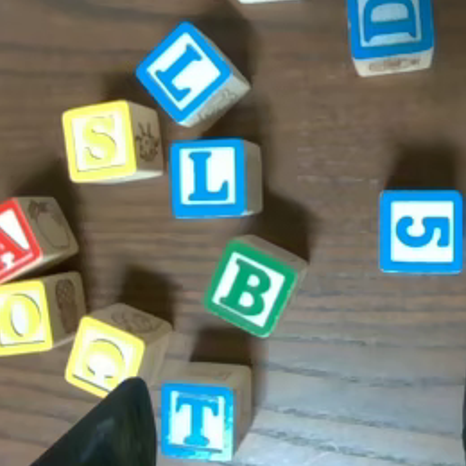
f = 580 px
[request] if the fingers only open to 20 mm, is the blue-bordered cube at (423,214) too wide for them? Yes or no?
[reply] yes
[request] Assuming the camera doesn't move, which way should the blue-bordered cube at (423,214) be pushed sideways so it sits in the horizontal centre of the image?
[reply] left
